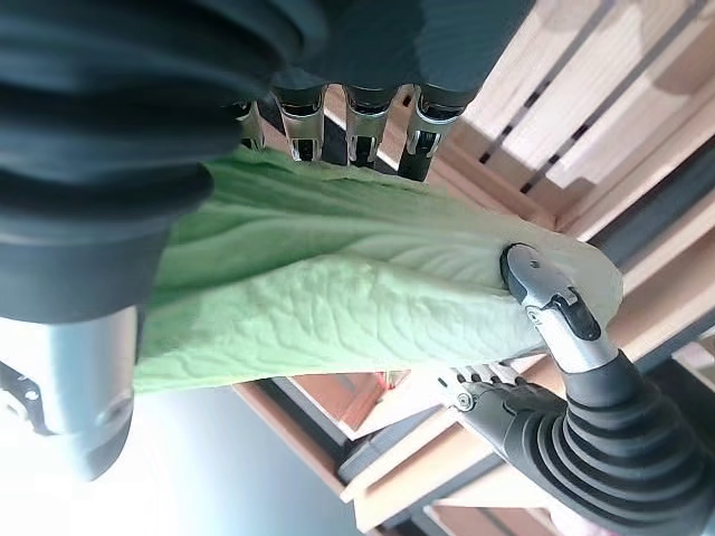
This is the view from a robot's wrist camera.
Not the pixel distance, the real one: how far is point column 423, row 289 from point column 441, row 232? Report lengths in centimetres. Roughly is fine. It's about 3 cm.
Not the pixel distance, the real one: how far is point column 617, row 180 from point column 125, row 294? Report lengths in centimetres. Roughly is fine. It's about 61 cm.
Not the pixel distance, the real one: how far is point column 566, row 161 from point column 649, row 447? Report lengths in centimetres. Roughly is fine. It's about 48 cm.
What depth would a depth sensor at the camera report for point column 524, row 223? Report lengths in centimetres. Roughly is fine. The depth is 17 cm.
Which is more close to camera, point column 125, row 294 or point column 617, row 180? Point column 125, row 294 is closer.
Give me the range from the camera to point column 423, row 289. Report lengths in centimetres. Roughly is fine. About 13 cm.
Tell me the distance between the camera and point column 649, row 447. Report lengths in centimetres. Roughly is fine. Maybe 14 cm.
Are the camera and point column 566, row 161 less than 20 cm apart? (Y/N) N
